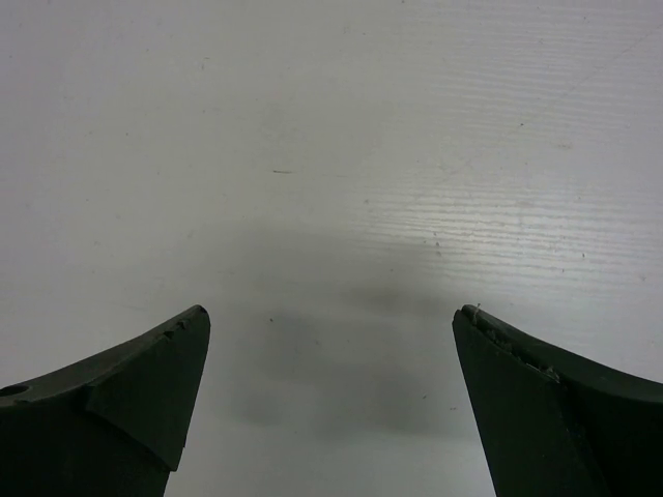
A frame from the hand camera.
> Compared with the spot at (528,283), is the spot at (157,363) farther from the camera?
No
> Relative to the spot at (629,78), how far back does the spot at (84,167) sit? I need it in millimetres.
Approx. 54 millimetres
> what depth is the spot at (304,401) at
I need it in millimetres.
Approx. 222 millimetres
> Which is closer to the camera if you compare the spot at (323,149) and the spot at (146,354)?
The spot at (146,354)
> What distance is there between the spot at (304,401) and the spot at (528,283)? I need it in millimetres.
Approx. 133 millimetres
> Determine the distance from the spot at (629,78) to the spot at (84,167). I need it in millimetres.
Approx. 303 millimetres
